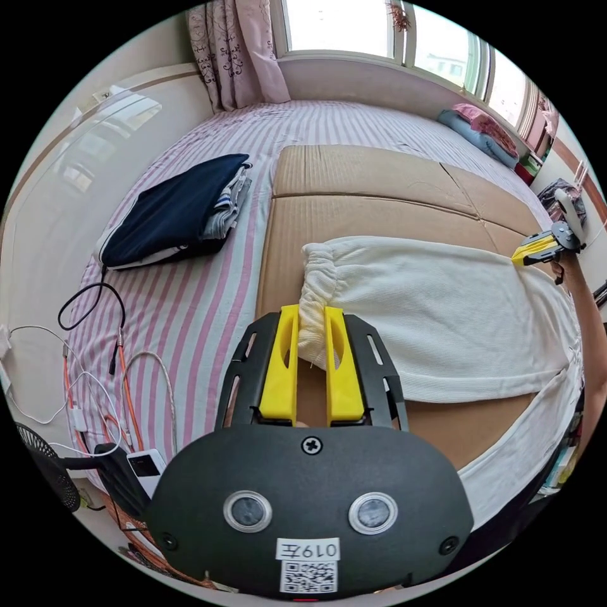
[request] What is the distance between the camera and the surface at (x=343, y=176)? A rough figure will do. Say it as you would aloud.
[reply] three hundred thirty-one millimetres
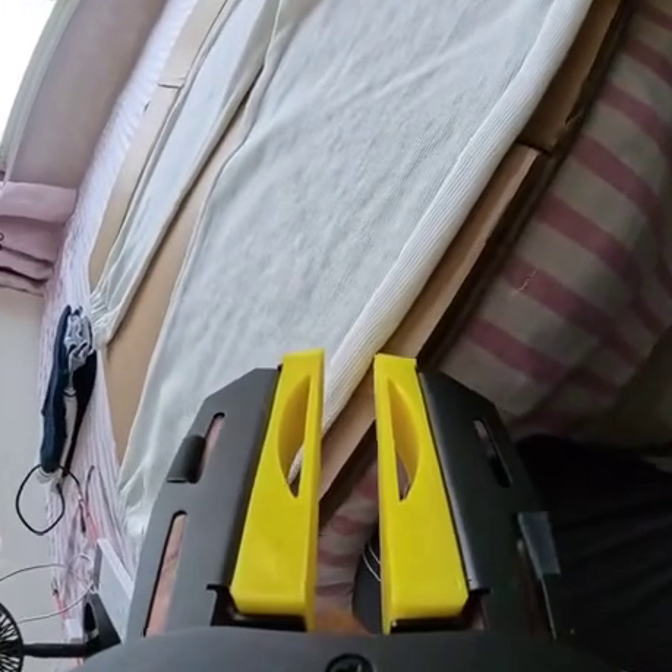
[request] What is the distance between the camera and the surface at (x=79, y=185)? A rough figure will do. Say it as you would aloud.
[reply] one thousand eight hundred seventy-six millimetres
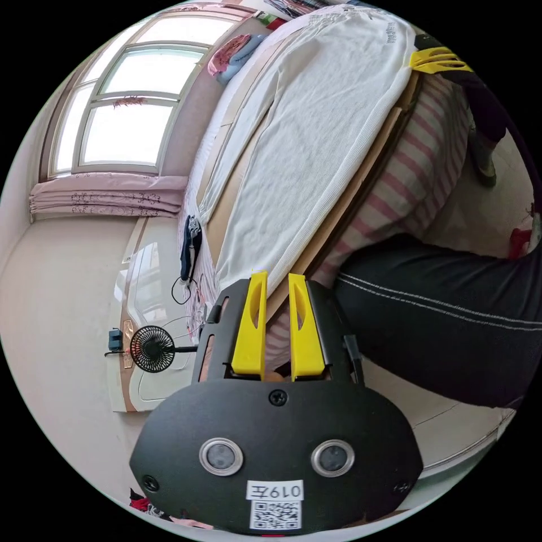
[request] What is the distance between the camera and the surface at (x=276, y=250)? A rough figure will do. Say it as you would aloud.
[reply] two hundred sixty millimetres
